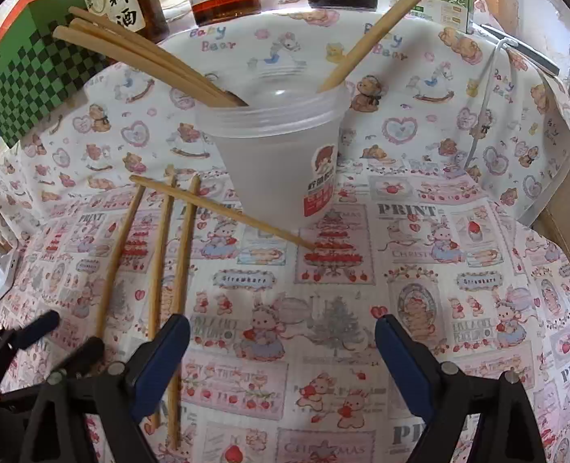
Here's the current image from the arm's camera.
Prompt: The surface at (x=361, y=201) and the surface at (x=182, y=306): which one is nearer to the camera?
Response: surface at (x=182, y=306)

Prompt: In this image, which is closer: the surface at (x=409, y=344) or the surface at (x=220, y=311)?
Response: surface at (x=409, y=344)

Prompt: Judging from the image, how far is the surface at (x=182, y=306) from the surface at (x=409, y=344) in mm? Digits only.
Response: 143

Prompt: Work out how far the surface at (x=150, y=391) is from the camera's viewpoint. Answer in mm. Digits only.
Response: 64

Prompt: Report the depth value at the surface at (x=184, y=293). Answer in mm. Digits only.
Response: 164

Prompt: how far between the surface at (x=184, y=293) and the surface at (x=220, y=311)
Answer in mm. Digits only.
Response: 33

